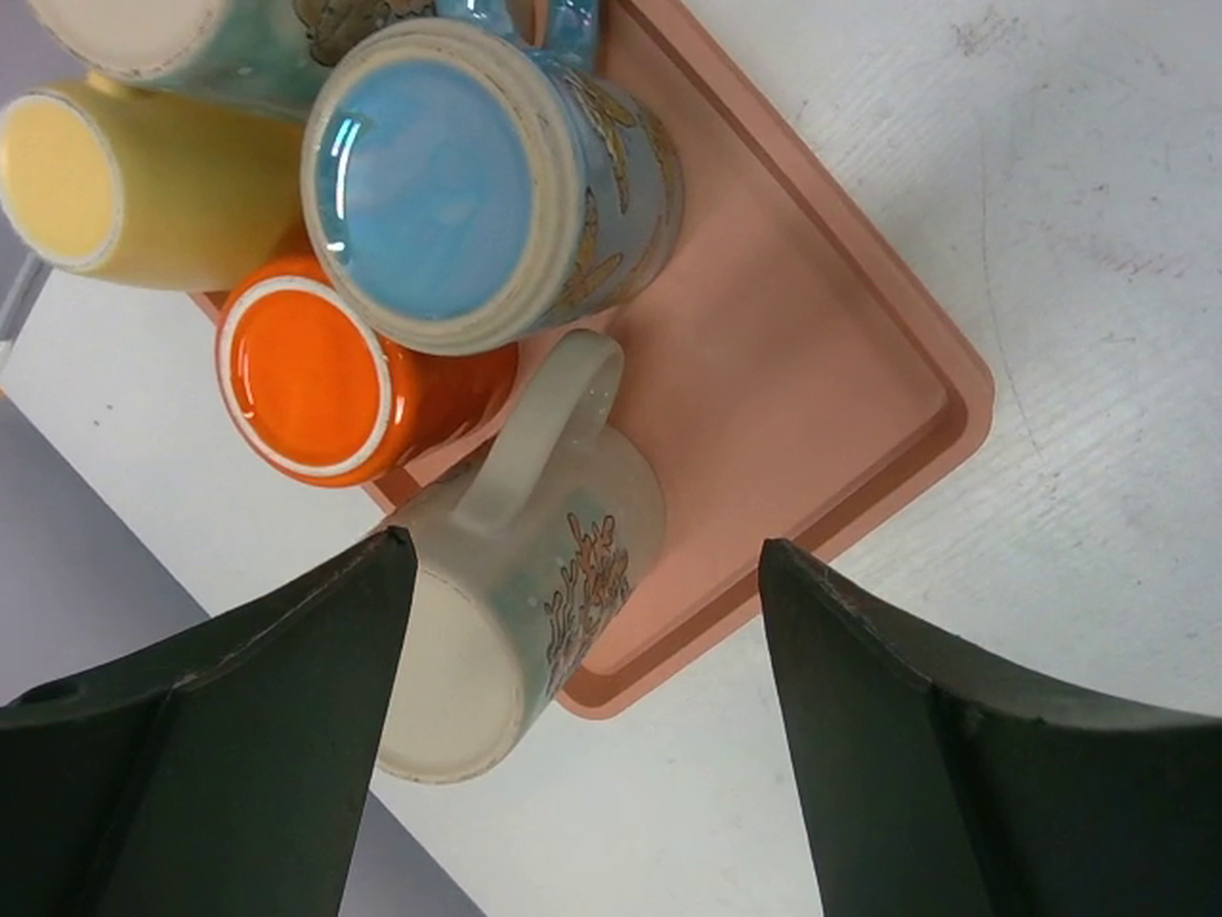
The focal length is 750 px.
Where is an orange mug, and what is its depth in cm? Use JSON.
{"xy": [329, 400], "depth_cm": 25.7}
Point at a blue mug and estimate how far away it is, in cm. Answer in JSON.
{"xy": [493, 191], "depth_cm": 18.5}
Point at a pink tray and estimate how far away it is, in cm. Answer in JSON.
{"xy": [804, 390], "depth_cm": 29.1}
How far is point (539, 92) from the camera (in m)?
0.177
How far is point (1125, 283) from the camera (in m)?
0.259
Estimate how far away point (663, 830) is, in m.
0.396
